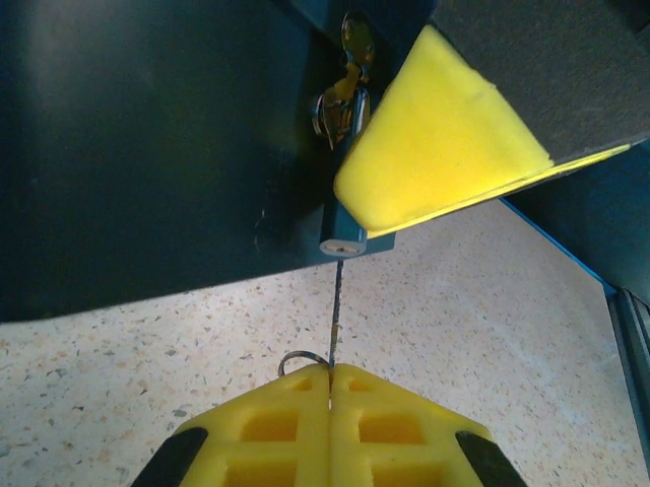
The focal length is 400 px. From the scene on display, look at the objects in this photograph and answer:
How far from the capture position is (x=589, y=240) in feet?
2.051

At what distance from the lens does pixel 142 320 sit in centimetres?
17.1

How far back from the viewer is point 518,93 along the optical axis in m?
0.070

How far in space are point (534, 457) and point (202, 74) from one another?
0.278 metres

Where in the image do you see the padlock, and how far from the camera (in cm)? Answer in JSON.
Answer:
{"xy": [341, 238], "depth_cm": 8.6}

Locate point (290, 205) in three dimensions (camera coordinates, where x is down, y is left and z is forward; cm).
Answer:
(-0.9, 0.8, 9.3)

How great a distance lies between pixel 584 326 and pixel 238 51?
48.5 cm

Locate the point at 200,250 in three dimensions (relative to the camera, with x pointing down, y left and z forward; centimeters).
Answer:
(0.1, 2.3, 7.3)

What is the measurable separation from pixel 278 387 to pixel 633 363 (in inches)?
19.81

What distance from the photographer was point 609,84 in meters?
0.065

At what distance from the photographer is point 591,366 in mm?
368

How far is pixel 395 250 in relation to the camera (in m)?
0.331

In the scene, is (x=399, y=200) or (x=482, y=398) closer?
(x=399, y=200)

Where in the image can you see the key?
(334, 314)

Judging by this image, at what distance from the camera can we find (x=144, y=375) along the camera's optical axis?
15.5 cm

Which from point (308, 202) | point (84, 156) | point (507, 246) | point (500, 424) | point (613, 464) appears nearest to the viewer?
point (84, 156)

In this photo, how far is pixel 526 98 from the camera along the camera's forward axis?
0.228 ft

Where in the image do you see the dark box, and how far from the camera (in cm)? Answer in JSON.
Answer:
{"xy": [152, 132], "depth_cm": 5.9}

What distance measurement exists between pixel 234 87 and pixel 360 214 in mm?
35

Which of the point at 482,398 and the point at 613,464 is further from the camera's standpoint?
the point at 613,464
